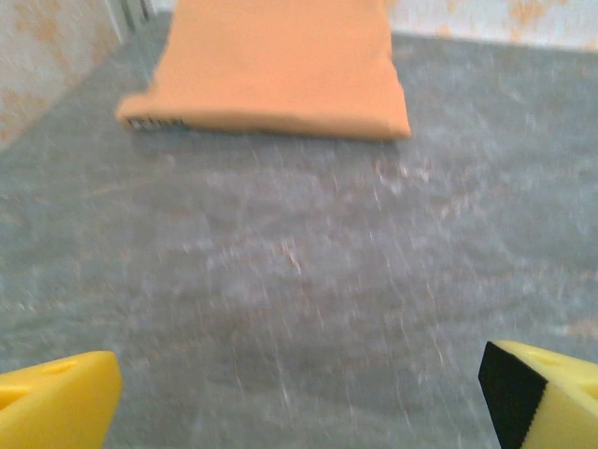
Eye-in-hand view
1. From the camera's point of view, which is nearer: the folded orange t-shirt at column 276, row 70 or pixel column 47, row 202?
Pixel column 47, row 202.
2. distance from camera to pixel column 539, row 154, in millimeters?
260 mm.
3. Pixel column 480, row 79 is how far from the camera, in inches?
12.8 in.
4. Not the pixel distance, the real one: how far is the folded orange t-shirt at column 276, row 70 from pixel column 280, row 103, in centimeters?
4.3 cm.
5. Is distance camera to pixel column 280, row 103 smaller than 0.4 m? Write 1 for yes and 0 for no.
1
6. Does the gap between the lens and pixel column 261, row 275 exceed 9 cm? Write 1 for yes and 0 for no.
1
